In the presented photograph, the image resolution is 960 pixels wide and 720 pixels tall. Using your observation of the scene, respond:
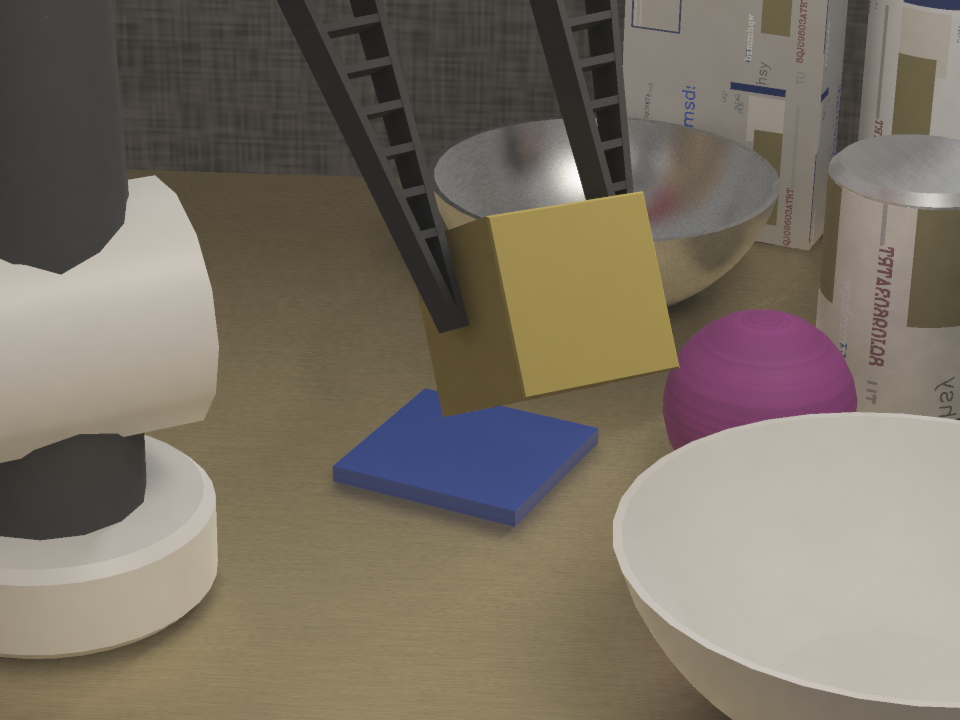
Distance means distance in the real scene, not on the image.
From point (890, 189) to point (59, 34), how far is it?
336mm

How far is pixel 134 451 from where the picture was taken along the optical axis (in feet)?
2.856

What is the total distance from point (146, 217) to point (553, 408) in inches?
9.73

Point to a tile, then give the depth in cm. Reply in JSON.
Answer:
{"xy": [467, 458], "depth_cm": 97.9}

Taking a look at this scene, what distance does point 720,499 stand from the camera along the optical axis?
2.883ft

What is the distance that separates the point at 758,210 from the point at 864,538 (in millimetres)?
238

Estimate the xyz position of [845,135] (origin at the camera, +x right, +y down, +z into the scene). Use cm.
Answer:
(22.6, -13.9, 155.8)

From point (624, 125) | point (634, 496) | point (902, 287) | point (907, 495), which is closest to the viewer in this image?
point (624, 125)

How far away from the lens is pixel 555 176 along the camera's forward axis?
1195 millimetres

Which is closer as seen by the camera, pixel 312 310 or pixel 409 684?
pixel 409 684

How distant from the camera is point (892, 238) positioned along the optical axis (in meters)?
0.967

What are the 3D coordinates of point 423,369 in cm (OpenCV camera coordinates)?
(-2.4, 0.4, 106.7)

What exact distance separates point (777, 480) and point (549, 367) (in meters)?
0.402

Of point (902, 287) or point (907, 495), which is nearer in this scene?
point (907, 495)

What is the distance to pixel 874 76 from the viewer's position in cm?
114.6

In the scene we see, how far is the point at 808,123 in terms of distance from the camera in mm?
1166

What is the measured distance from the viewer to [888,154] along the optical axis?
0.998 meters

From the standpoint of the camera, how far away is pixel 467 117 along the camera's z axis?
5.134 ft
